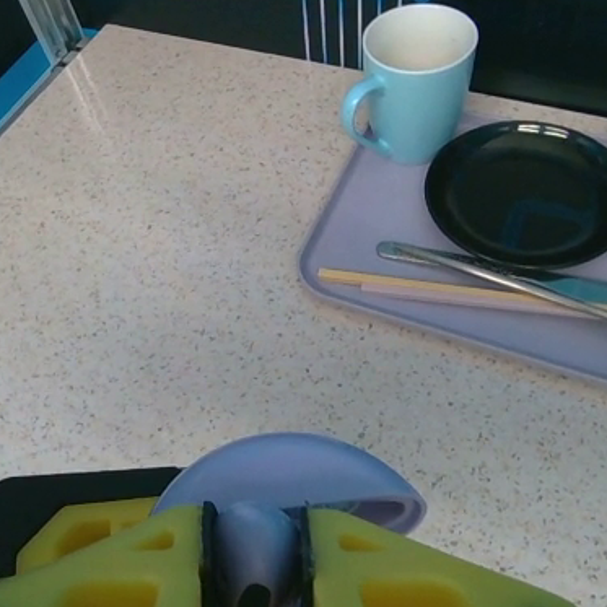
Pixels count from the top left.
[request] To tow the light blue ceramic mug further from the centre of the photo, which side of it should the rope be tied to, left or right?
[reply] Right
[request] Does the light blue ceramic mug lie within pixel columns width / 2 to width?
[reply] Yes
